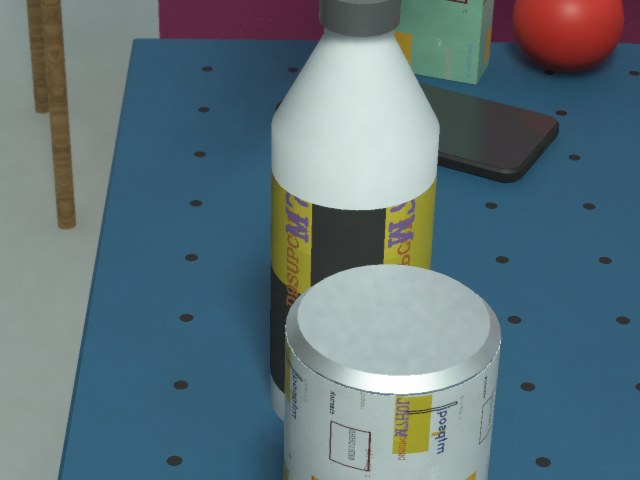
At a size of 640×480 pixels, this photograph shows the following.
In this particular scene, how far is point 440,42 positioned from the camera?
949 millimetres

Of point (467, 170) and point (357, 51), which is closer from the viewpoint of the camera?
point (357, 51)

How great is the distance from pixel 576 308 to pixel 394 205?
0.574 ft

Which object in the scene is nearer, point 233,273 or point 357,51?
point 357,51

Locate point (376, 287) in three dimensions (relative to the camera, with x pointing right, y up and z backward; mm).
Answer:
(20, -17, -585)

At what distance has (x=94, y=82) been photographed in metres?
2.959

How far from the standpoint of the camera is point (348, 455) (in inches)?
22.01

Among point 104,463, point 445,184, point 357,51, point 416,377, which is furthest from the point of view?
point 445,184

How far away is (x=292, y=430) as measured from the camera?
0.577 metres

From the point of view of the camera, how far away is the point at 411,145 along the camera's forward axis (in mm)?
619

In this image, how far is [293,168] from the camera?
625 millimetres

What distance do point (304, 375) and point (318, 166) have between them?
0.095 meters

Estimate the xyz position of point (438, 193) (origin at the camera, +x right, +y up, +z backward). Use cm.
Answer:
(6.1, 2.4, -85.4)

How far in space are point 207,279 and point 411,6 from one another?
244mm

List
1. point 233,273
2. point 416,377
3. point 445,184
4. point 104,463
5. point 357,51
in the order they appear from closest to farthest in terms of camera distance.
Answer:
point 416,377
point 357,51
point 104,463
point 233,273
point 445,184

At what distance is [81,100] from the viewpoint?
2.901m

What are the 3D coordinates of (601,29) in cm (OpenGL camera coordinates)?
(15.9, 11.9, -93.8)

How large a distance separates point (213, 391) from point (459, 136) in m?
0.245

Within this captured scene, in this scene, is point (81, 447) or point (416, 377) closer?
point (416, 377)

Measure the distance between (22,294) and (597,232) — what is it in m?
1.675

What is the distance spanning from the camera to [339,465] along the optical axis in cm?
56.3

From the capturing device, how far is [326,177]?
61.8 centimetres

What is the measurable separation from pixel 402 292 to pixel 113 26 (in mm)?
2639
